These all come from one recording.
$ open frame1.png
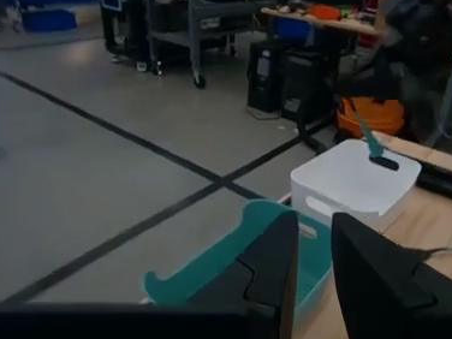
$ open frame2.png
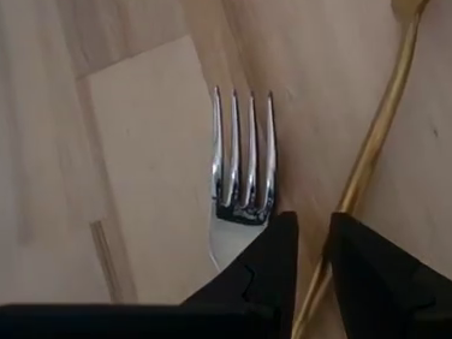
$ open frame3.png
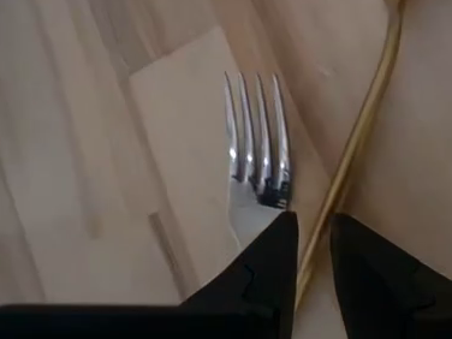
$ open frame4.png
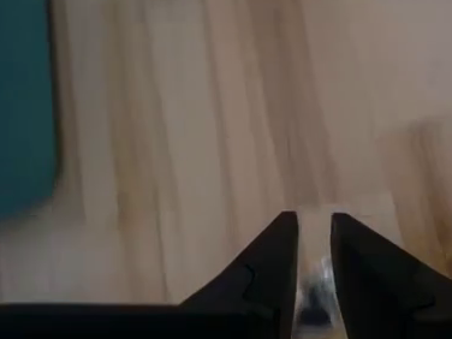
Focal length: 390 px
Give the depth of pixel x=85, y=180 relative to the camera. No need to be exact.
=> Maybe 0.2 m.
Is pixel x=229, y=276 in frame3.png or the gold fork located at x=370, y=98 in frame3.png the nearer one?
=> It's pixel x=229, y=276 in frame3.png.
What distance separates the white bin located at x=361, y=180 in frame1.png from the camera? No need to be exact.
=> About 0.7 m from the camera.
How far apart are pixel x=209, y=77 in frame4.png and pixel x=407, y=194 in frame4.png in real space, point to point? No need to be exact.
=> Looks like 0.1 m.
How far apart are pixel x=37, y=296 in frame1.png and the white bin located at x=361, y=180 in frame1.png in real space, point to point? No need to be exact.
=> About 1.4 m, straight-line.
